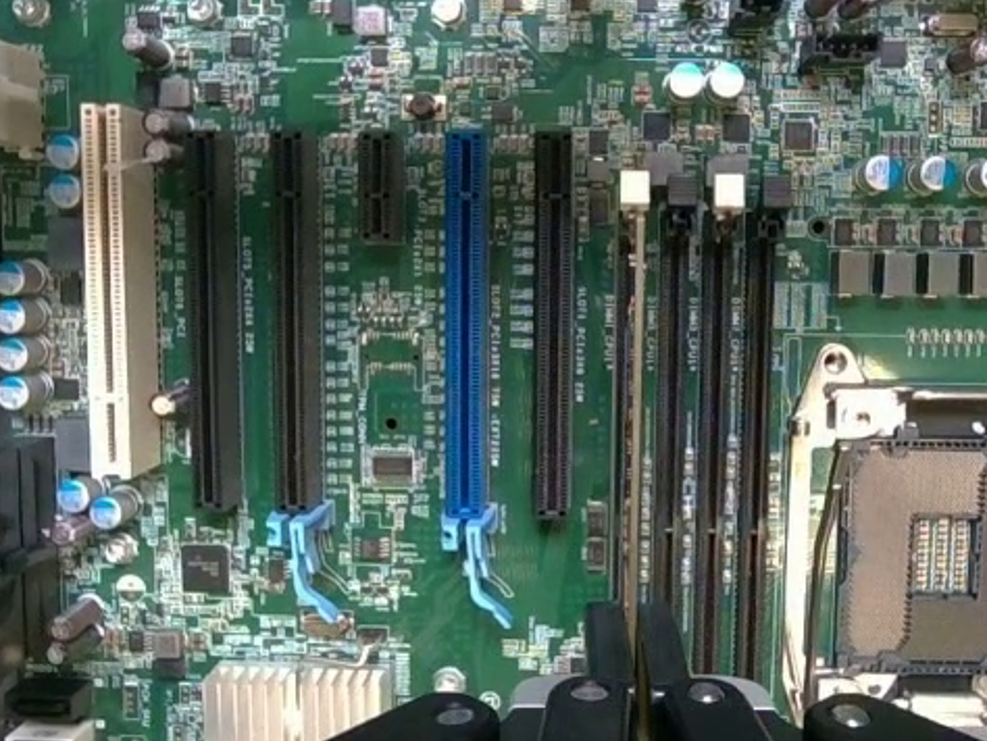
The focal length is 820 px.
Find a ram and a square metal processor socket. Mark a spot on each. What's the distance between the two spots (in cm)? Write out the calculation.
Ram: at (629, 417), depth: about 19.9 cm
Square metal processor socket: at (946, 558), depth: about 20.1 cm
Offset in the image plane: about 8.6 cm
Depth offset = 20.1 - 19.9 = 0.2 cm
Straight-line distance = sqrt(offset in the image plane^2 + depth offset^2) = sqrt(8.6^2 + 0.2^2) = 8.6 cm
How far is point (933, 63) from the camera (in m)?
0.194
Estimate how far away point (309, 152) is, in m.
0.193
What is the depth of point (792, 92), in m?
0.195
